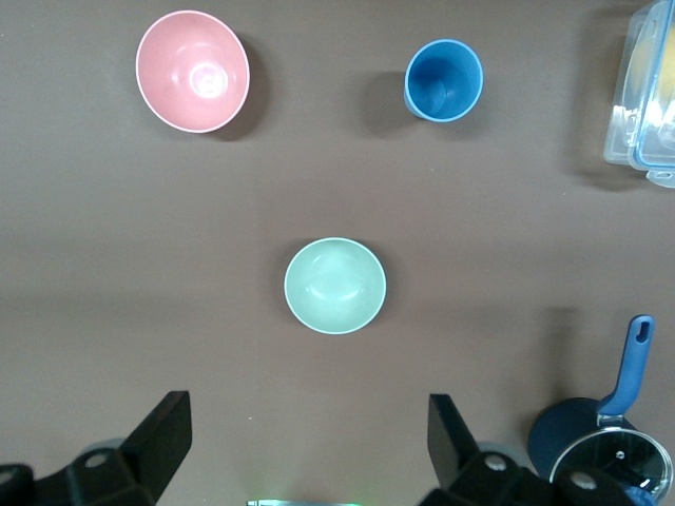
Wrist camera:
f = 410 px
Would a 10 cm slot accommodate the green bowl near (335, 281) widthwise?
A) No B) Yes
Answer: A
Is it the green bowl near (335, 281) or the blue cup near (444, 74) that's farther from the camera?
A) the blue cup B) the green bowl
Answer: B
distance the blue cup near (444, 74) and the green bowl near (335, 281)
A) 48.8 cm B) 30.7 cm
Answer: B
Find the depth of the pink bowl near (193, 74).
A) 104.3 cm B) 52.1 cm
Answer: B
